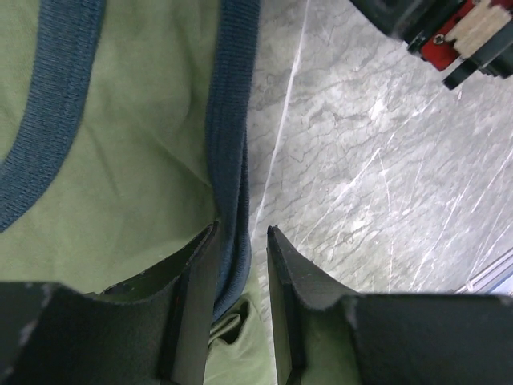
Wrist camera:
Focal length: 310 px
Prompt: For someone facing the lens head-on, which arm, left or right, could reach the green cloth @ (x=129, y=196) without crossing their body?
Response: right

Prompt: If this photo were flipped top to bottom, which half would the part of the green cloth @ (x=129, y=196) appear in, left or right?
Response: left

